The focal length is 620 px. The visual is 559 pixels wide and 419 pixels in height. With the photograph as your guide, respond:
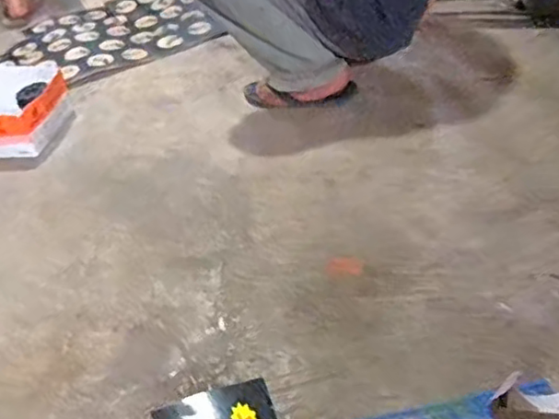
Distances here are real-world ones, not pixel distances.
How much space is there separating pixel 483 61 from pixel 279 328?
32.90 inches

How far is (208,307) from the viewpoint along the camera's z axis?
3.139ft

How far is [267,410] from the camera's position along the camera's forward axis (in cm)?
68.8

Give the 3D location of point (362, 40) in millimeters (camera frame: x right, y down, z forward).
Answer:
(184, -374, 1344)

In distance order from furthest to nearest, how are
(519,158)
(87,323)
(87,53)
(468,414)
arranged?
(87,53) → (519,158) → (87,323) → (468,414)

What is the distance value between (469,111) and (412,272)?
0.500 m

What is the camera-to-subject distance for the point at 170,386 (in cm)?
85.2

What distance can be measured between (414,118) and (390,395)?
0.697 metres

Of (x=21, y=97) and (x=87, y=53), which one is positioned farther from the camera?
(x=87, y=53)

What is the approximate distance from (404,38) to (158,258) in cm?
72.6

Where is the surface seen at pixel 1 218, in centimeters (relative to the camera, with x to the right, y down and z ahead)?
(-52.0, 1.6, 119.7)

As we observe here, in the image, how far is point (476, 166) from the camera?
1131 mm

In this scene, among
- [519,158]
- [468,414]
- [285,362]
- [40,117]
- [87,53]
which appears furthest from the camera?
[87,53]

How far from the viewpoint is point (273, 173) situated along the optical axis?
117.3cm

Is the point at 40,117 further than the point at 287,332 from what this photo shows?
Yes

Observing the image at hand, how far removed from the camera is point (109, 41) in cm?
175.5

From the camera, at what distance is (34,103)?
132.8cm

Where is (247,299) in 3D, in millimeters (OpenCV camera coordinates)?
(-48, 138, 955)

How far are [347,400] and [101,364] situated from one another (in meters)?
0.353

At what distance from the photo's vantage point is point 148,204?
3.840ft

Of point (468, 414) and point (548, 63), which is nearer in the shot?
point (468, 414)

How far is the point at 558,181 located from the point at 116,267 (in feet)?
2.527

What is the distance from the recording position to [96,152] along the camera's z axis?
134.1 cm
